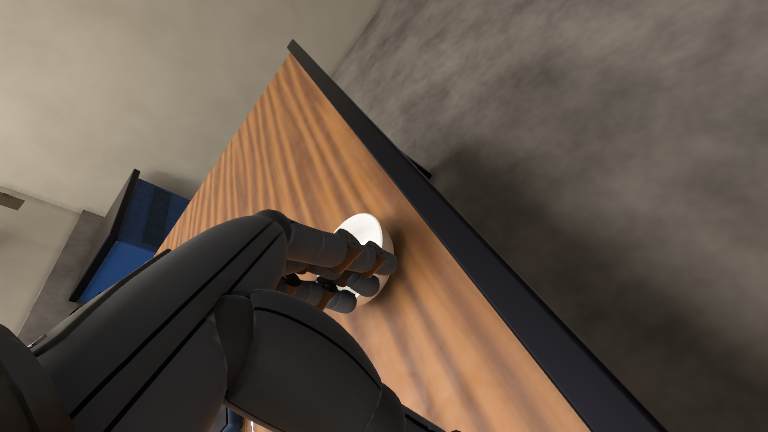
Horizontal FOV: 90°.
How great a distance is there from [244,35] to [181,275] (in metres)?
3.392

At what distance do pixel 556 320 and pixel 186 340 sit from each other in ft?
1.043

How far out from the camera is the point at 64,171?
305.2 cm

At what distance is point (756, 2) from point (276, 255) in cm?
159.3

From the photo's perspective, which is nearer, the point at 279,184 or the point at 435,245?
the point at 435,245

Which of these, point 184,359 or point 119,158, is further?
point 119,158

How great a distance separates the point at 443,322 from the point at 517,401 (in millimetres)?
110

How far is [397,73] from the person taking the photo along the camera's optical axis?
249.4 centimetres

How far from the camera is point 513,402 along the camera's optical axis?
1.083ft

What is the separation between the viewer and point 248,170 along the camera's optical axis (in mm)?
1170

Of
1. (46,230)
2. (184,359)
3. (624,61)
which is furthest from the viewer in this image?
(46,230)

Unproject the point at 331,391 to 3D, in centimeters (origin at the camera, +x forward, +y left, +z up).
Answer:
(7.8, 1.1, -3.5)

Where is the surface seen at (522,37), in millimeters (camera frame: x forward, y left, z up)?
(1760, -628, 810)

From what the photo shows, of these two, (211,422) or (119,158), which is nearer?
(211,422)

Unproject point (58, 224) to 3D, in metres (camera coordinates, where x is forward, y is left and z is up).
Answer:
(3.022, 2.535, -0.066)

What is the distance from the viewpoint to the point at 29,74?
2.669 m

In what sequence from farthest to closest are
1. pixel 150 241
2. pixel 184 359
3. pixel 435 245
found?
pixel 150 241 → pixel 435 245 → pixel 184 359

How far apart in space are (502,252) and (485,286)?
3.372 feet

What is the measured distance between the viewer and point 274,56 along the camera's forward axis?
3136 mm

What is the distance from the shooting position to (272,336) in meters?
0.074

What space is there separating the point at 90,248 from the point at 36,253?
307 mm

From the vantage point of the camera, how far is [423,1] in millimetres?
2659

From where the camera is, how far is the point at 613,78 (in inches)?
52.34
